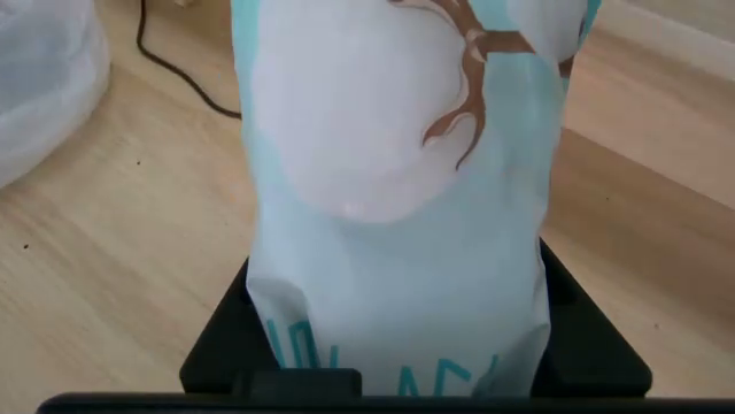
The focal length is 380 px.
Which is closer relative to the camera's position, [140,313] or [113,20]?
[140,313]

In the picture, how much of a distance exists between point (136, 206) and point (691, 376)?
464 millimetres

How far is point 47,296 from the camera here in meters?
0.268

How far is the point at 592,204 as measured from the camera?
1.189 feet

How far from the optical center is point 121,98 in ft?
1.240

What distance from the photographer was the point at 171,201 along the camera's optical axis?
0.317 m

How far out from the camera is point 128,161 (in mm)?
337

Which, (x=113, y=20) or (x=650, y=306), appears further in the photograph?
(x=113, y=20)

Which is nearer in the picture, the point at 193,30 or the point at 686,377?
the point at 686,377

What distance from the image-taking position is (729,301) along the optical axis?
327mm

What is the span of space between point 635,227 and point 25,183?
544 mm

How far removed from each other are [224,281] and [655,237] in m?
0.386

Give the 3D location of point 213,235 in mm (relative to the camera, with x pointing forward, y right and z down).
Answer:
(304, -122, 24)

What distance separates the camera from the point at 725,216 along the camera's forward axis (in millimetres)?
365

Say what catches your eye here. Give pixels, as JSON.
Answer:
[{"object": "pack", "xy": [395, 230]}]

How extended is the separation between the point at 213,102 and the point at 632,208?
429mm

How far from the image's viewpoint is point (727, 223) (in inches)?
14.24

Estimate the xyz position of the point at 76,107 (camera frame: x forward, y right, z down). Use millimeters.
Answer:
(307, -236, -80)
